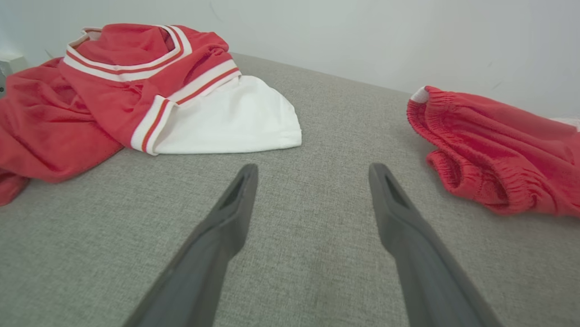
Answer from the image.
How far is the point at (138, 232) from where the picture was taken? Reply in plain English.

The depth is 6.7 in.

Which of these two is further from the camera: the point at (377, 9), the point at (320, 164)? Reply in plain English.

The point at (377, 9) is further away.

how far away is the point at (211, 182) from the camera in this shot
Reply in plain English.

8.0 in, roughly.

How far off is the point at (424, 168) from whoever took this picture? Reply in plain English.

I'd say 9.1 in.

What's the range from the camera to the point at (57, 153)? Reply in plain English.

It's roughly 7.6 in from the lens.

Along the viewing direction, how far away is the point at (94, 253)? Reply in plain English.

Estimated at 6.3 in.

